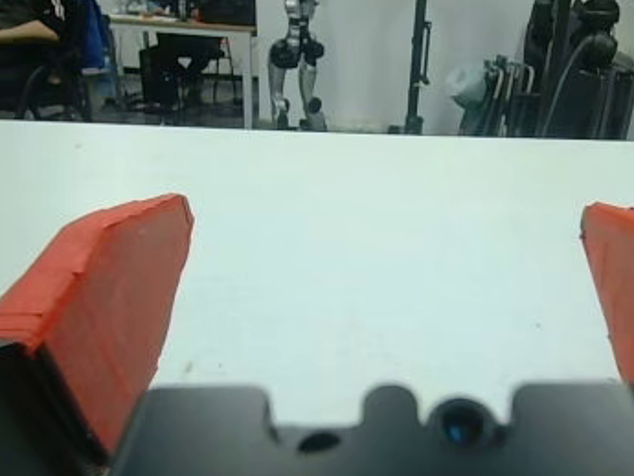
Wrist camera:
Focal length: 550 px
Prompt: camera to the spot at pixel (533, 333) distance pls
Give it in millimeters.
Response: It's about 259 millimeters away.

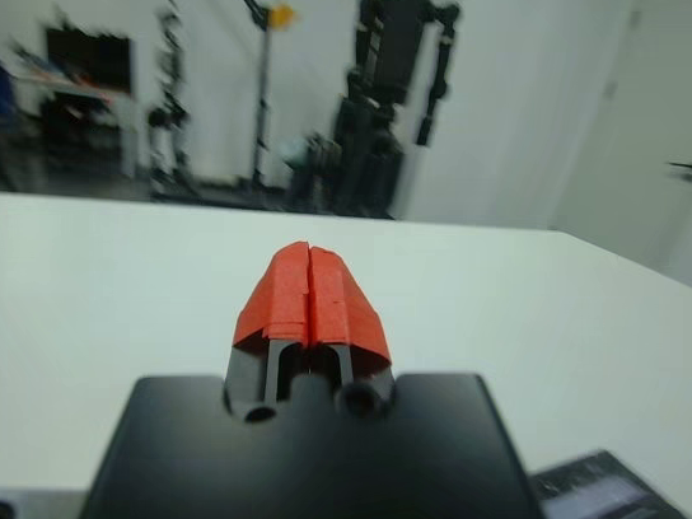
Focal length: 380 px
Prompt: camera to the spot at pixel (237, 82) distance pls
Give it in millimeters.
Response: It's about 2470 millimeters away.

